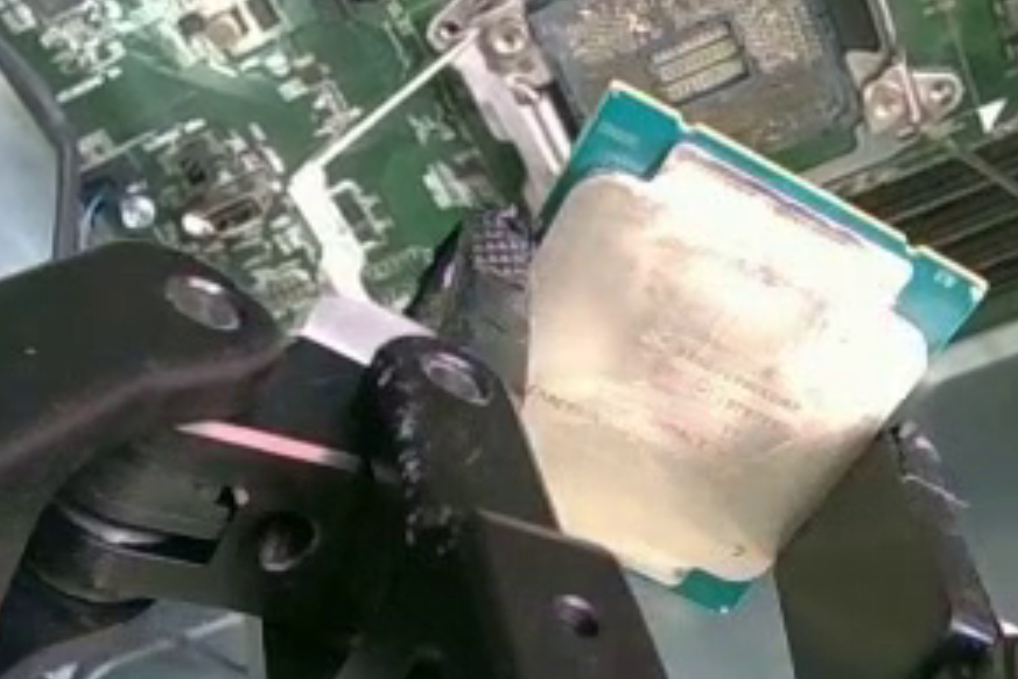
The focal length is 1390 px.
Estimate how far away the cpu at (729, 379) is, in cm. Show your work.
Actual span ≈ 4.0 cm
Edges: (530, 267), (862, 454)
Apparent span = sqrt((862 - 530)^2 + (454 - 267)^2) = 381 px
Distance from the camera = focal length * actual span / apparent span = 1390 * 4.0 / 381 = 14.6 cm
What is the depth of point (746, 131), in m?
0.311
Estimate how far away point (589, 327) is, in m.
0.142
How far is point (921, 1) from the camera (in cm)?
29.5
